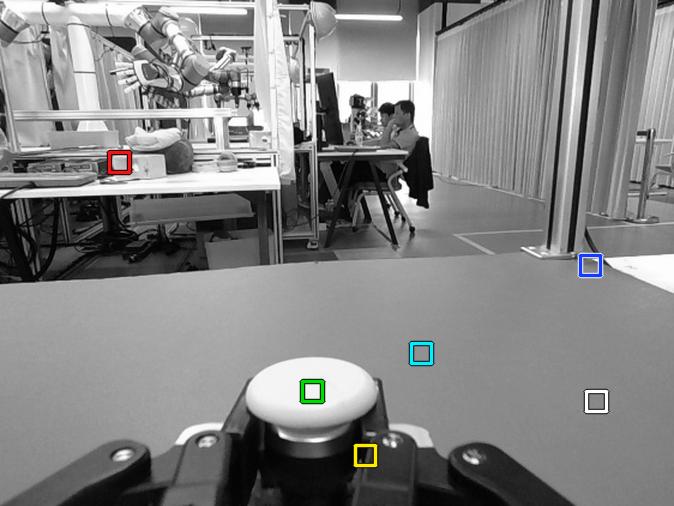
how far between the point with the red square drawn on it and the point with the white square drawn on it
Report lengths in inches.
~76.0 inches
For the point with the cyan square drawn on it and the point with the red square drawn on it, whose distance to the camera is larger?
the point with the red square drawn on it
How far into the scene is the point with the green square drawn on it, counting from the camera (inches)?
~5.1 inches
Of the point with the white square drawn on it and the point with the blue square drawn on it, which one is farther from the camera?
the point with the blue square drawn on it
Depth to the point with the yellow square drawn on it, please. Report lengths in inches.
~5.0 inches
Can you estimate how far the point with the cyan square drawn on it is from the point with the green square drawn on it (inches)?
~9.9 inches
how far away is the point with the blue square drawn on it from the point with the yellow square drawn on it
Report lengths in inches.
~21.2 inches
